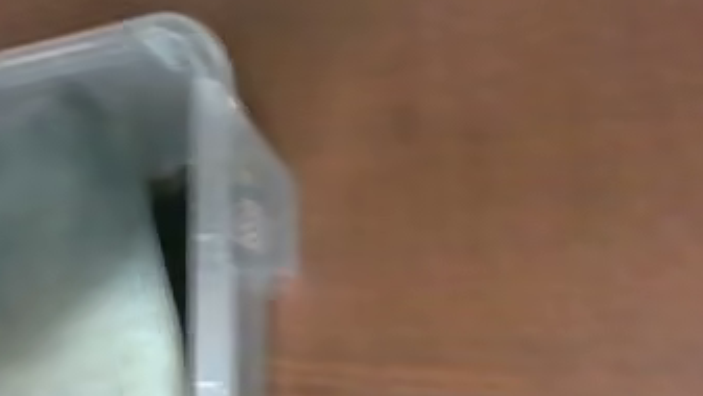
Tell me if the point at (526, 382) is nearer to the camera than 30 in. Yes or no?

Yes

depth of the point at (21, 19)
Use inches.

17.9 in

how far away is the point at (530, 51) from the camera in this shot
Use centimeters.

36.1 cm

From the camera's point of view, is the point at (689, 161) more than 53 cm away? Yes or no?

No

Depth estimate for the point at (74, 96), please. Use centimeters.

27.5 cm

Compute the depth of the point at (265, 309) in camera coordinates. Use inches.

14.2 in

